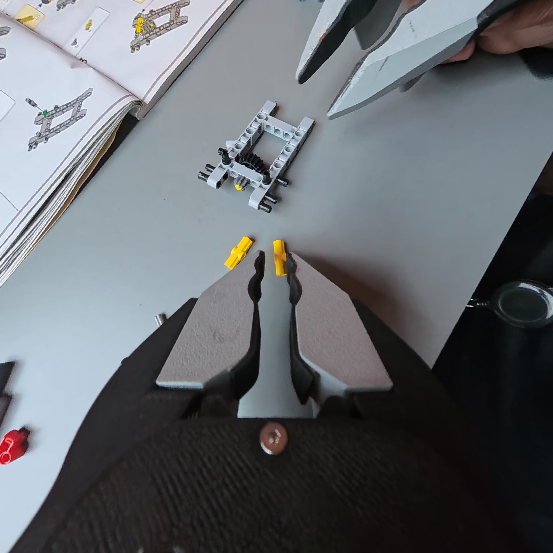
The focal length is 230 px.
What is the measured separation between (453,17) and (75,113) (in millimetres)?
240

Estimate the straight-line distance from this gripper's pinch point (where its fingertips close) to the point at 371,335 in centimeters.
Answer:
8.7

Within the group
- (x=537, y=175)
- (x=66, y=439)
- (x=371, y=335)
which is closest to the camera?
(x=371, y=335)

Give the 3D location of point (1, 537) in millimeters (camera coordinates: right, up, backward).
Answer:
(-164, -155, -138)

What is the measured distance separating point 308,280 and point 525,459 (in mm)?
196

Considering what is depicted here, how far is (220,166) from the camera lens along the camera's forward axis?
162mm

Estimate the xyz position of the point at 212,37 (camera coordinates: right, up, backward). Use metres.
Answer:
(-0.055, 0.206, -0.200)

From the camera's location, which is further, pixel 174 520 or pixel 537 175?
pixel 537 175

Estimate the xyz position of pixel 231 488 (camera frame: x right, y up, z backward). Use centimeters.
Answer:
(-0.8, -3.9, -4.3)

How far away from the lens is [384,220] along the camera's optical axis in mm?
167

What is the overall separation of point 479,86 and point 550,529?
309mm

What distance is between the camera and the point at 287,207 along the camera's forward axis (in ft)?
0.56

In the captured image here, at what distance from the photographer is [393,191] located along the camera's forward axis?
170 mm

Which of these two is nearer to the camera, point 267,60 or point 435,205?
point 435,205

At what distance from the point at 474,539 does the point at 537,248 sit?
230 mm

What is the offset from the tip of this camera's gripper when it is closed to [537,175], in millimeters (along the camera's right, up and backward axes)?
(190, 59, -16)

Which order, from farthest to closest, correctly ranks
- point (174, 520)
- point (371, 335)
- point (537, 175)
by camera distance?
point (537, 175), point (371, 335), point (174, 520)

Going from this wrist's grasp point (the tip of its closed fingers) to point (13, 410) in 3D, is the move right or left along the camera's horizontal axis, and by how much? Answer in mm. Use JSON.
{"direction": "left", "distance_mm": 171}

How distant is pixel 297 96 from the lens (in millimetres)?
186

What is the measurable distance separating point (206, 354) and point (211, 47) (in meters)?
0.25

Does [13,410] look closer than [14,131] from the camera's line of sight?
Yes

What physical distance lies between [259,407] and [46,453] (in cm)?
13.6

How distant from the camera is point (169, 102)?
0.621 ft

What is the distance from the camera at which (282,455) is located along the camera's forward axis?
4.8 cm

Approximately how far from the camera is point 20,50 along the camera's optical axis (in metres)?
0.18

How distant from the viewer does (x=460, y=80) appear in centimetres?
18.4

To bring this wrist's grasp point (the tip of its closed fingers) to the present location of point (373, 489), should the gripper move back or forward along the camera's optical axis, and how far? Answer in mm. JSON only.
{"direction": "back", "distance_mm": 109}
